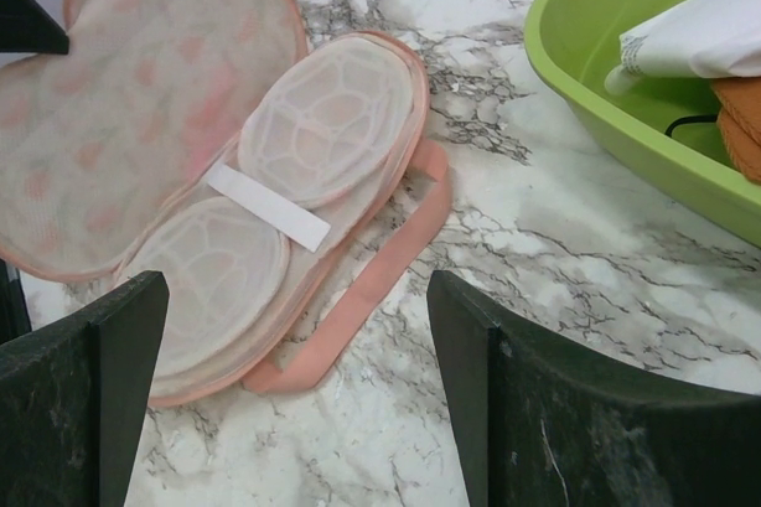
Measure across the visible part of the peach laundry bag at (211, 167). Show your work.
Actual size ≈ 28.0 cm
Endpoints: (70, 48), (375, 307)
Size in pixels = √((375 - 70)² + (307 - 48)²) = 400 px
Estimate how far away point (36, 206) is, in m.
0.40
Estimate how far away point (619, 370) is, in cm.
8.0
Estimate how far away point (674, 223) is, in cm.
27.7
